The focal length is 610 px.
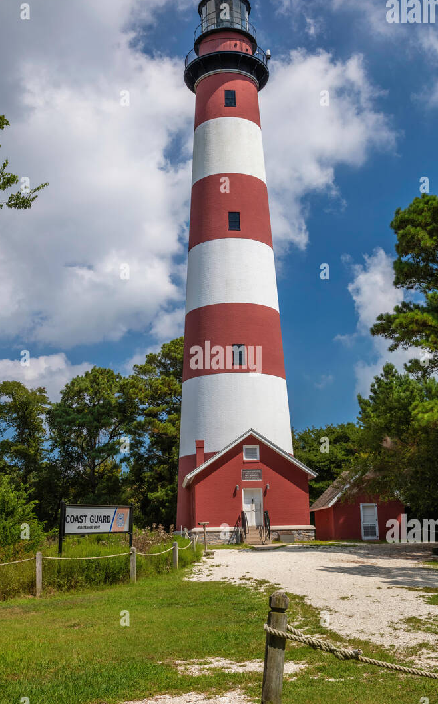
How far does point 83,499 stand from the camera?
133 feet

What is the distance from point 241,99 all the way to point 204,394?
14718 mm

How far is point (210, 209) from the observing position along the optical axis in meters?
28.6

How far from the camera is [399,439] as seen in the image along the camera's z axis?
21.4m

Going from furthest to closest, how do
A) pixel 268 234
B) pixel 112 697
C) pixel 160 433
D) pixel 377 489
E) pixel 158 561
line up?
pixel 160 433 → pixel 268 234 → pixel 377 489 → pixel 158 561 → pixel 112 697

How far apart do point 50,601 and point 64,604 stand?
26.0 inches

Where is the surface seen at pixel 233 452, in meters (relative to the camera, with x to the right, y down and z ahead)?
(0.65, 4.35, 26.10)

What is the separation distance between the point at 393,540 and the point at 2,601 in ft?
72.4

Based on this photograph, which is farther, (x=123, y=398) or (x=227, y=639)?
(x=123, y=398)

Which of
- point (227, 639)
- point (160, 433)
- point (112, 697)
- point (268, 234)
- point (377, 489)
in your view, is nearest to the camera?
point (112, 697)

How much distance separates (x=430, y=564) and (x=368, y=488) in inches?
231

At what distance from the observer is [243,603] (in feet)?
36.5

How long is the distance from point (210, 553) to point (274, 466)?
645cm

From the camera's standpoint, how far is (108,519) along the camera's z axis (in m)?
15.5

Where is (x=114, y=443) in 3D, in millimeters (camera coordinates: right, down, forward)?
(-7020, 6146, 40773)

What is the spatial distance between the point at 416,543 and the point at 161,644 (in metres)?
21.8

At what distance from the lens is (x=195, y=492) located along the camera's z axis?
84.2ft

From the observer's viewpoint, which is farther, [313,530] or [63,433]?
[63,433]

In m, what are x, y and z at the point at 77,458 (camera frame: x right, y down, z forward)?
(-9.87, 7.43, 42.16)

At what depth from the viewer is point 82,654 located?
297 inches

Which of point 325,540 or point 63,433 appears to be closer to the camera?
point 325,540

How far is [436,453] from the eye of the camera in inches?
756

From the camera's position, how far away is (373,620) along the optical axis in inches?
382
